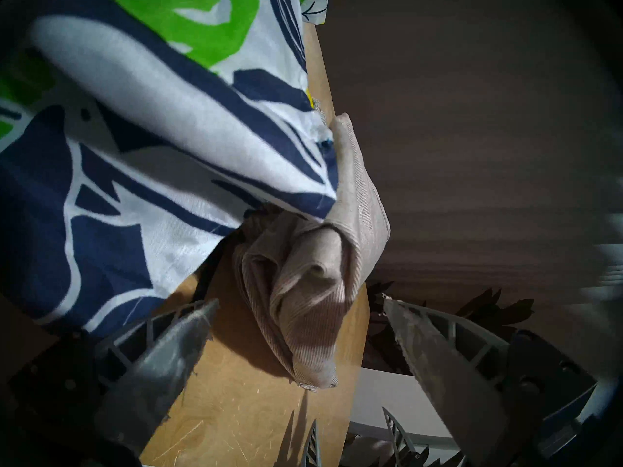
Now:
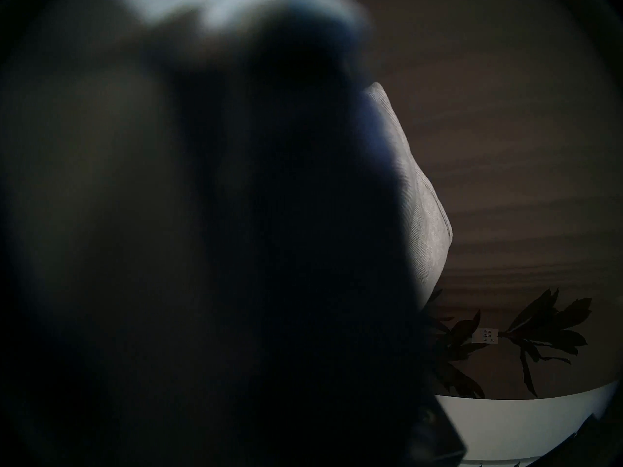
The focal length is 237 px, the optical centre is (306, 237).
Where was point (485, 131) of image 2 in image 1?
[441, 143]
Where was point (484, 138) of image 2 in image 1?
[439, 149]
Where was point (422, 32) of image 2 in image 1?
[398, 49]
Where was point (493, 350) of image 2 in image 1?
hidden
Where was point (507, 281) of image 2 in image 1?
[452, 277]
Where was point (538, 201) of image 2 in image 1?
[483, 208]
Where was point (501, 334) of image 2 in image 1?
hidden
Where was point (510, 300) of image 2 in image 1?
[455, 296]
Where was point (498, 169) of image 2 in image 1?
[449, 178]
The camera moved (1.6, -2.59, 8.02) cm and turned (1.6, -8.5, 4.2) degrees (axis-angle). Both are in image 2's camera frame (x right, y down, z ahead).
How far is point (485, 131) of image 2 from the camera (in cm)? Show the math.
In image 1: (441, 143)
Lens distortion: too large to triangulate
Depth by eye: about 68.7 cm
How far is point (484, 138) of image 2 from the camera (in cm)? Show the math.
In image 1: (439, 149)
Lens distortion: too large to triangulate
Depth by eye: about 70.1 cm
